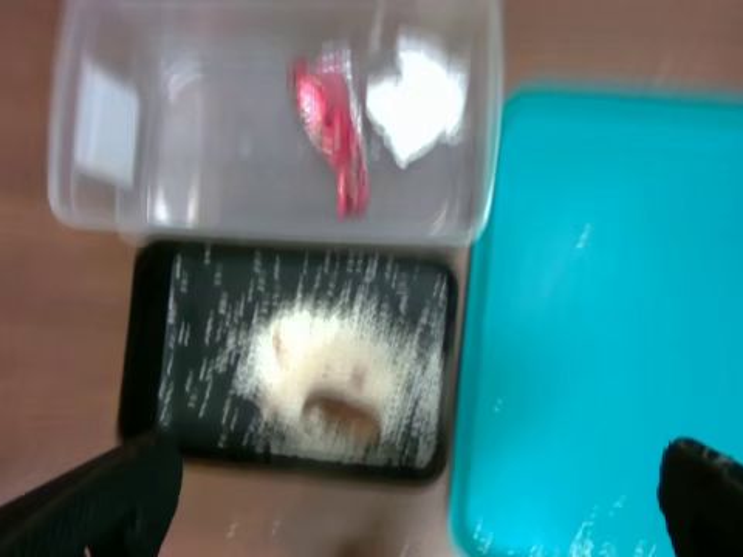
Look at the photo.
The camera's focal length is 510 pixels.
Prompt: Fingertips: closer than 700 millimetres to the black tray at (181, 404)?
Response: Yes

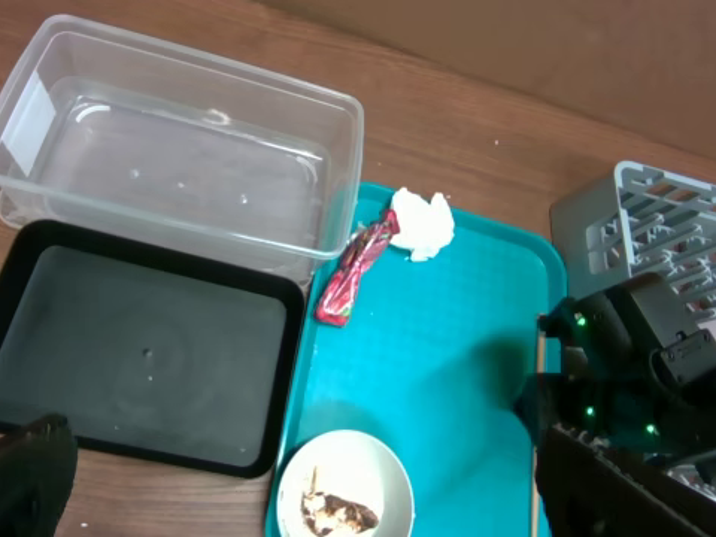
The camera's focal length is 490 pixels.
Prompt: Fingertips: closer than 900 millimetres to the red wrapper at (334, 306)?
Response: Yes

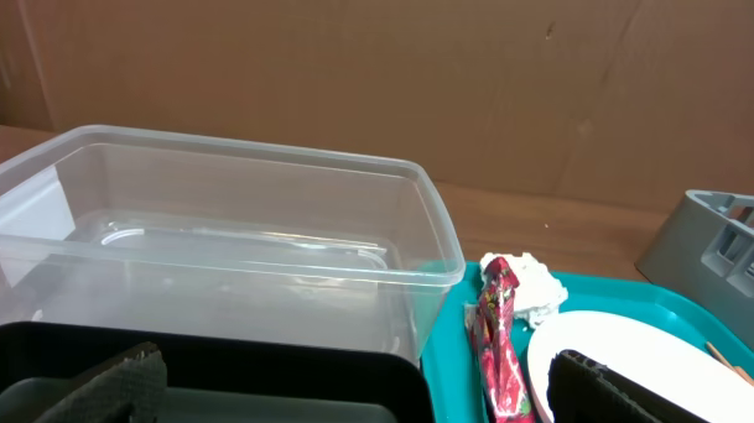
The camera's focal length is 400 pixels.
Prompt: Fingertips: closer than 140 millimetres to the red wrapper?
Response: No

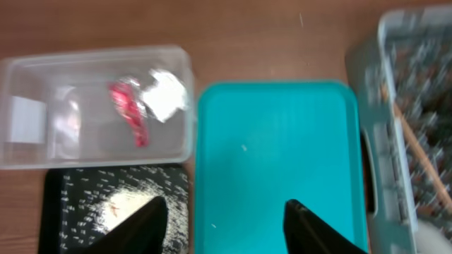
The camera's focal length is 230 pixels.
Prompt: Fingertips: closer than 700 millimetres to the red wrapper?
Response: Yes

